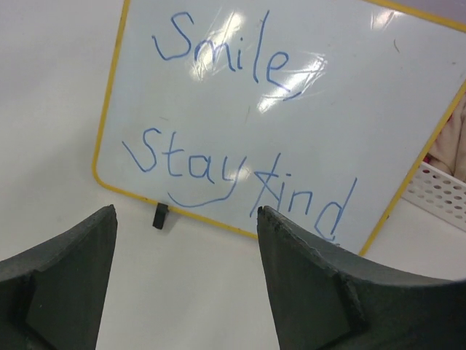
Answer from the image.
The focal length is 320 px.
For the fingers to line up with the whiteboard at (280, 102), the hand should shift 9.7 cm right.
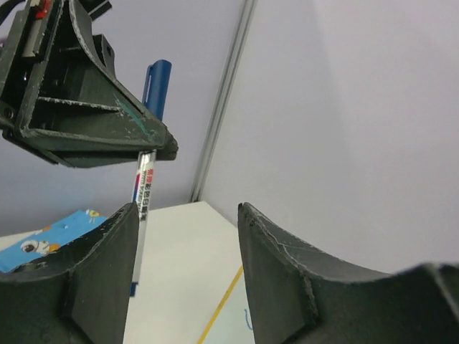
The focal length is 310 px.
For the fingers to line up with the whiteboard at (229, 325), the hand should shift 5.8 cm right.
